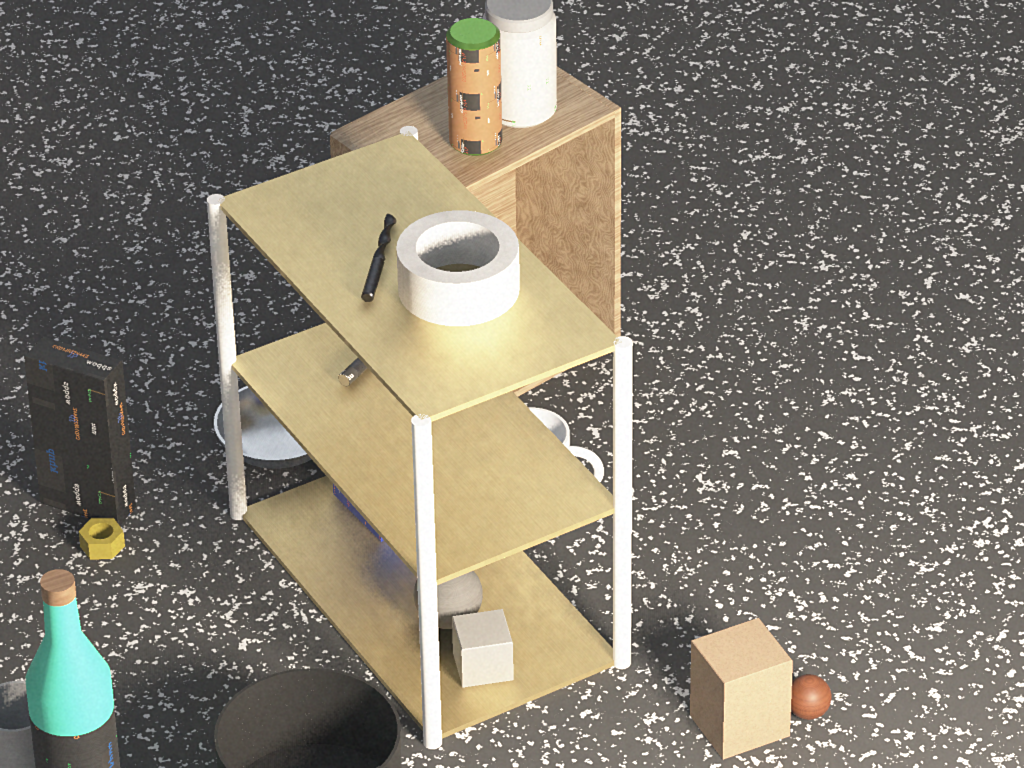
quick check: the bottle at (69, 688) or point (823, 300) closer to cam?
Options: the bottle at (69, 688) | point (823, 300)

the bottle at (69, 688)

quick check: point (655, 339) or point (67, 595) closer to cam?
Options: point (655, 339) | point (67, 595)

point (67, 595)

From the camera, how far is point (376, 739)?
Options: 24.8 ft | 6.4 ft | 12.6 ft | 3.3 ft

12.6 ft

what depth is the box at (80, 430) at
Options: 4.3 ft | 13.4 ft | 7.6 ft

13.4 ft

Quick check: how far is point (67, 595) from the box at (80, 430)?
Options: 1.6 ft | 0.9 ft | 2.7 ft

1.6 ft

